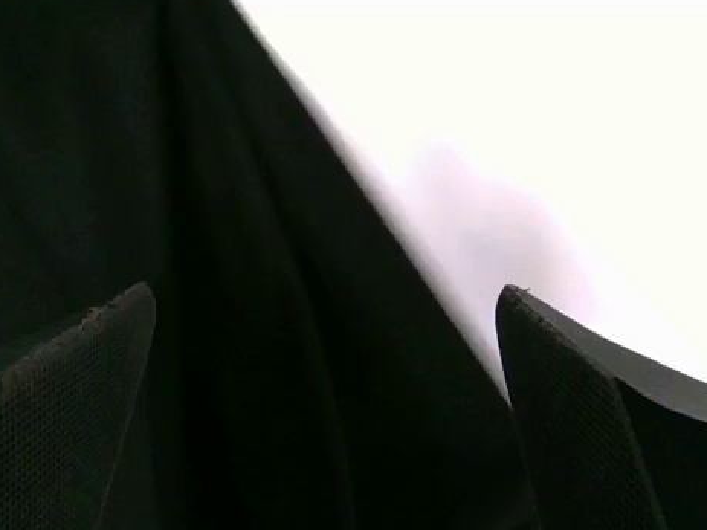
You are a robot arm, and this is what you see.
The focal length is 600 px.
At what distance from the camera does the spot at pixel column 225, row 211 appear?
193 mm
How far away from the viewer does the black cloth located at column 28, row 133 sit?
180 mm
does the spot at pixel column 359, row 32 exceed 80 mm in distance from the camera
Yes
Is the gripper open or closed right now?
The gripper is open, with a wide gap between its two fingers.
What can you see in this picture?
Dark fabric, a bright white surface, two gripper fingers
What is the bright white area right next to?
The bright white area is next to the dark, softly folded fabric.
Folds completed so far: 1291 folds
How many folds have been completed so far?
1291 folds
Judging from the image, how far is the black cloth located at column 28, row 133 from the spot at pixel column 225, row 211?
65 mm
